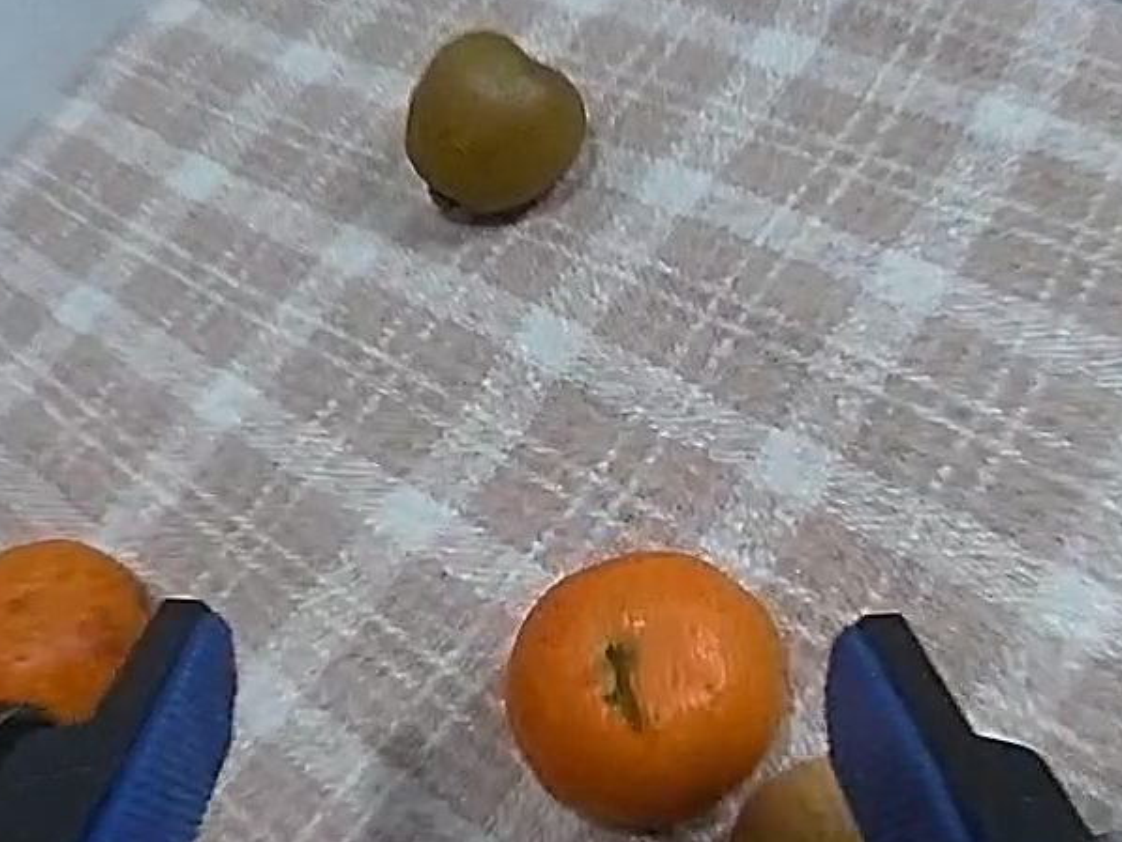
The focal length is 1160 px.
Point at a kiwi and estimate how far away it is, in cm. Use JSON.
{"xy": [495, 126], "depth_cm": 20.3}
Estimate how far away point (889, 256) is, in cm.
18.8
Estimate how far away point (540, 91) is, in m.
0.20
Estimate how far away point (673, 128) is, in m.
0.22
